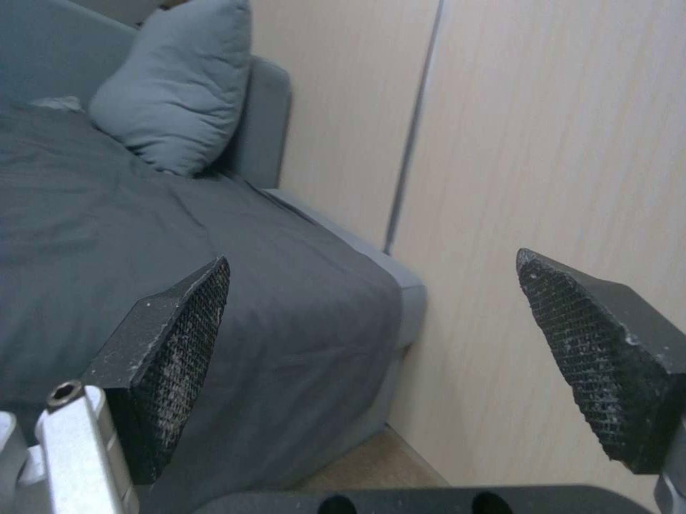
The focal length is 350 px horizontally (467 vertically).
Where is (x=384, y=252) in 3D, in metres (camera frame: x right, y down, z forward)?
(0.093, -0.005, 0.816)

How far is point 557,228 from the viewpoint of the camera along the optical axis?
1.806ft

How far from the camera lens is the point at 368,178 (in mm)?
822

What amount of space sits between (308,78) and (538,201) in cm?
61.7

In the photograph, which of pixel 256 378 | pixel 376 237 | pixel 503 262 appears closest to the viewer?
pixel 256 378

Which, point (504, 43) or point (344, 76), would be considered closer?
point (504, 43)

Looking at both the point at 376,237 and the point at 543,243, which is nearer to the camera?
the point at 543,243

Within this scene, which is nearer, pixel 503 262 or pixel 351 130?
pixel 503 262

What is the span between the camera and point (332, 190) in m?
0.915

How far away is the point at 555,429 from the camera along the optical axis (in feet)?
1.947

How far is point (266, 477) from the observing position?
20.04 inches

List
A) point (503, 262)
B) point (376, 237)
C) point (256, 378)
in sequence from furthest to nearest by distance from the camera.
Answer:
point (376, 237)
point (503, 262)
point (256, 378)

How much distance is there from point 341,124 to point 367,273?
13.10 inches

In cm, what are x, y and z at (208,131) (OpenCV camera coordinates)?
(-33.0, -22.5, 85.5)

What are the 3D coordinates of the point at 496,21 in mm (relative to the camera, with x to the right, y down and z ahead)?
(250, -287, 575)

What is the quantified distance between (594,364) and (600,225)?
1.727ft

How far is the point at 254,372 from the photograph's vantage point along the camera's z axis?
431 millimetres

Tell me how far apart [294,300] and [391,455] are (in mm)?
467

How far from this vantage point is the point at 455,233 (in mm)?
680

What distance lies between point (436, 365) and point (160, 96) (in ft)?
2.594

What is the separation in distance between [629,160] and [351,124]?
21.20 inches

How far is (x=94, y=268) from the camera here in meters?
0.370

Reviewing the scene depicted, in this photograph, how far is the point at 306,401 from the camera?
1.774 feet
